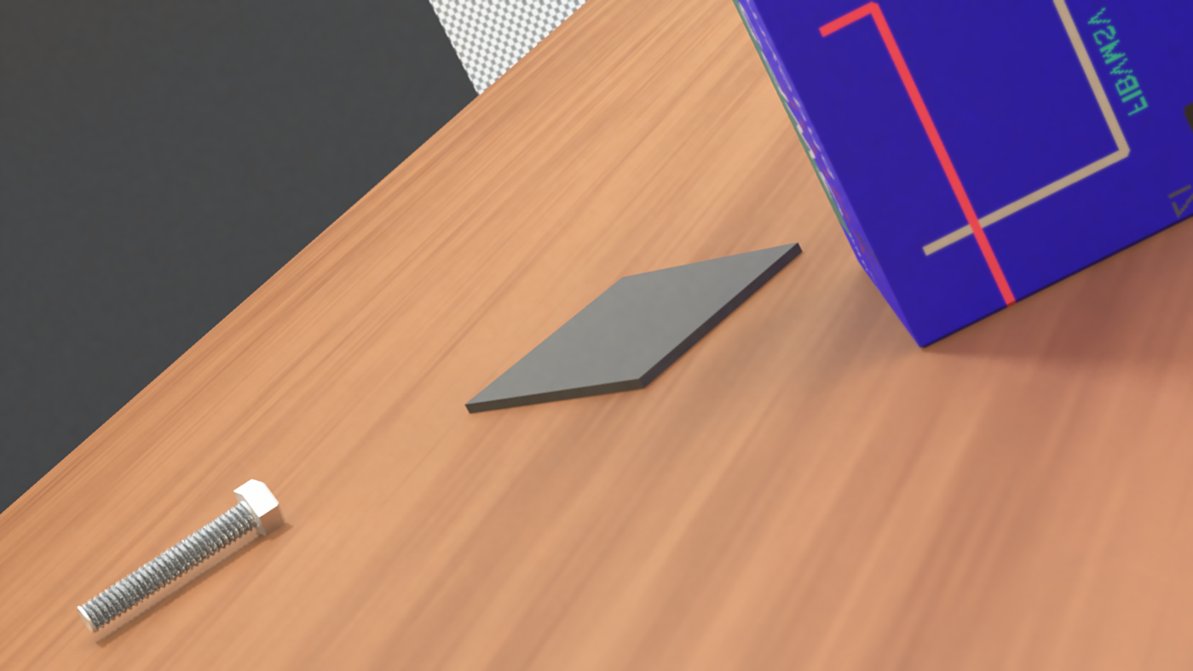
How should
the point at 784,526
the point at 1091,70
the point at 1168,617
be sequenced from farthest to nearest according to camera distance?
1. the point at 1091,70
2. the point at 784,526
3. the point at 1168,617

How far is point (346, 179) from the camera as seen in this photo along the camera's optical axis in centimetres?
108.1

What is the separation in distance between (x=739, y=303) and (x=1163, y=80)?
102 millimetres

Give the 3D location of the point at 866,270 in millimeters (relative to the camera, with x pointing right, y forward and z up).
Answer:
(47, 405, 11)

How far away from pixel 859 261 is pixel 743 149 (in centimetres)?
13.1

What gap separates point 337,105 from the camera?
3.580ft

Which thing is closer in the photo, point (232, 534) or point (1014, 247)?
point (1014, 247)

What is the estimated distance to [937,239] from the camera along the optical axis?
1.173 feet

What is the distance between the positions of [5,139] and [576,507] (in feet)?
1.916

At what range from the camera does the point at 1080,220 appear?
358 mm

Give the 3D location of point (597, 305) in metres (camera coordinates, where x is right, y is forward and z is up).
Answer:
(0.000, 0.468, 0.006)

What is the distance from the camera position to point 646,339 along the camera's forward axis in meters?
0.430

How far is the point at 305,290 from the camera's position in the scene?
0.630 meters

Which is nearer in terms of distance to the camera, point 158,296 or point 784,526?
point 784,526

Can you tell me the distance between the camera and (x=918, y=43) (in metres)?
0.349

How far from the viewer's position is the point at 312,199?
41.51 inches
